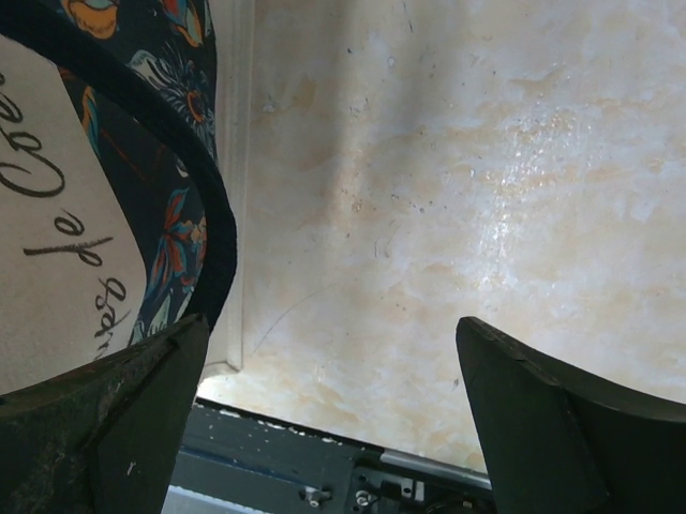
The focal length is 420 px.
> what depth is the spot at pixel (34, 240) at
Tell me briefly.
I'd say 111 mm.
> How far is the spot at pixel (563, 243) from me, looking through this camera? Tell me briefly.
About 269 mm from the camera.
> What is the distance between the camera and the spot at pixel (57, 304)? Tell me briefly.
Somewhere near 115 mm.
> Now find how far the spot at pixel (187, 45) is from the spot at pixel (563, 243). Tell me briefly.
About 247 mm.
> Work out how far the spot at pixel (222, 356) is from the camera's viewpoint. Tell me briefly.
Roughly 354 mm from the viewpoint.
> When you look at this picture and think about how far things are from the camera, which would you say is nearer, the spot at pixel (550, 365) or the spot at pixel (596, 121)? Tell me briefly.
The spot at pixel (550, 365) is in front.
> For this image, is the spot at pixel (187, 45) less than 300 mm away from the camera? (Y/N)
Y.
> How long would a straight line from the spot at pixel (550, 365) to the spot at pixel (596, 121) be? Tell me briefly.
Best guess: 202 mm.
